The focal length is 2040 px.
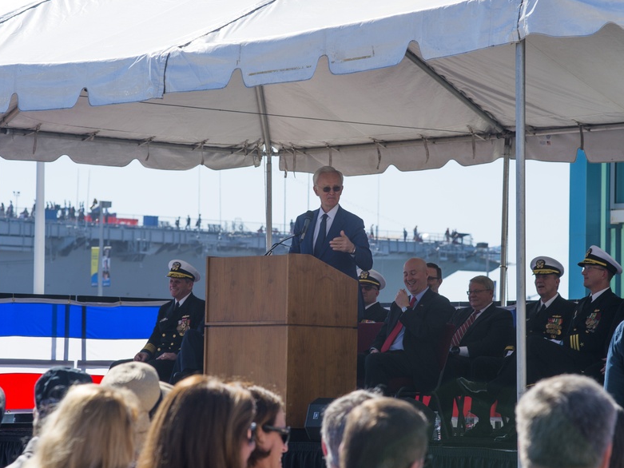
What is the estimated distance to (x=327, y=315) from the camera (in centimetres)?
1222

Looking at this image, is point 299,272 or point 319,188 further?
point 319,188

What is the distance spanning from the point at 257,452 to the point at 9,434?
8.18 metres

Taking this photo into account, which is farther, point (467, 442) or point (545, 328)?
point (545, 328)

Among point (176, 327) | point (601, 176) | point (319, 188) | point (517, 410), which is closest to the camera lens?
point (517, 410)

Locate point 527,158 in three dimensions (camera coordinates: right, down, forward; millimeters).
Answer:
(2049, -717, 19394)

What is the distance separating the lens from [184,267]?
17867 mm

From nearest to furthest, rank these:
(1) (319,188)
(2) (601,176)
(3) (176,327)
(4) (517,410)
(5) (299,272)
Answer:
(4) (517,410), (5) (299,272), (1) (319,188), (3) (176,327), (2) (601,176)

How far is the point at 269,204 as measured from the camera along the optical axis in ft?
68.4

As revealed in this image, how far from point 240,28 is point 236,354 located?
1937mm

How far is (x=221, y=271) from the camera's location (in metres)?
12.5

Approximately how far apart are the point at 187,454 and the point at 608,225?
82.7 ft

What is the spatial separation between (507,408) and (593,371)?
0.80m

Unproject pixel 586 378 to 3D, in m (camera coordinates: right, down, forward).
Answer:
(0.71, 0.37, 5.26)

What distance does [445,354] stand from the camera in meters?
14.6

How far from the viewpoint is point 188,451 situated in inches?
200

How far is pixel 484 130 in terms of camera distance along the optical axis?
18.9 metres

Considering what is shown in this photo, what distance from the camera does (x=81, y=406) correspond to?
205 inches

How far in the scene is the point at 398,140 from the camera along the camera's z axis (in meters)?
19.9

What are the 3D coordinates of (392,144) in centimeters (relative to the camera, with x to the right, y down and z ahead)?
(79, -87, 2000)

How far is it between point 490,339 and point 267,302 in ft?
12.2

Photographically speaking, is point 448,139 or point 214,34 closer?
point 214,34

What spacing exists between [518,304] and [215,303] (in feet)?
10.2
